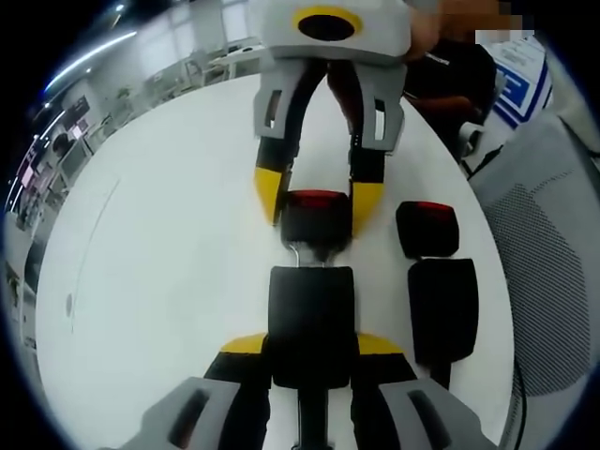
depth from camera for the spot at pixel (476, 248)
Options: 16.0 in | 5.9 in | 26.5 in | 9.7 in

5.9 in

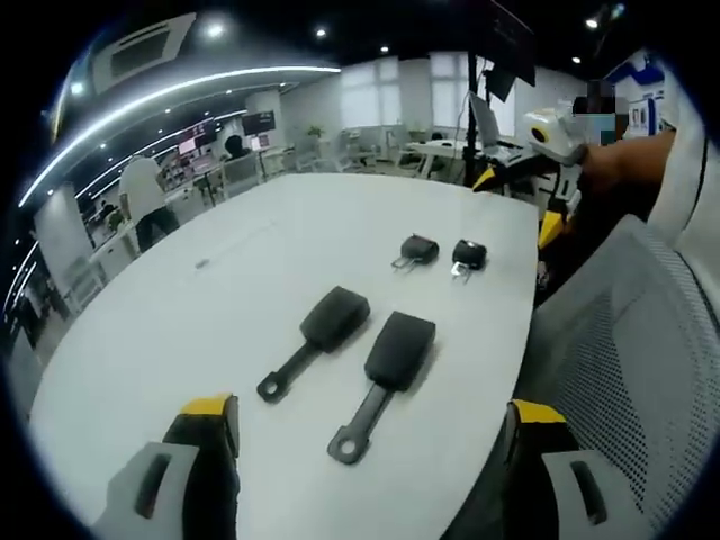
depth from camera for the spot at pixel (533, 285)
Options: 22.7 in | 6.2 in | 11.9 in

11.9 in

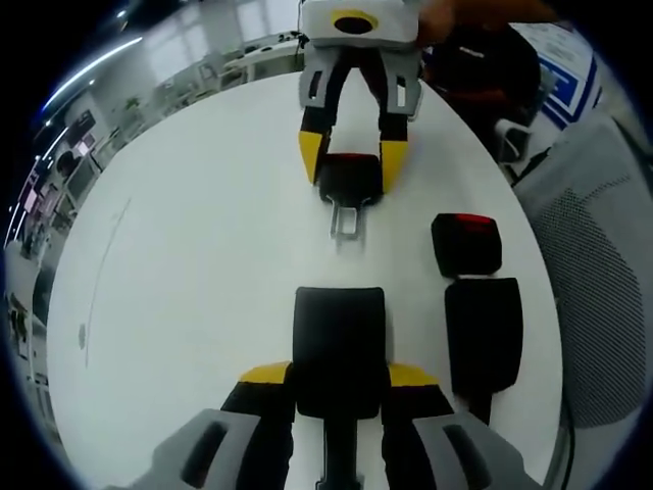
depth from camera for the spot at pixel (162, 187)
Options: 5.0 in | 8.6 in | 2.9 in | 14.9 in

8.6 in

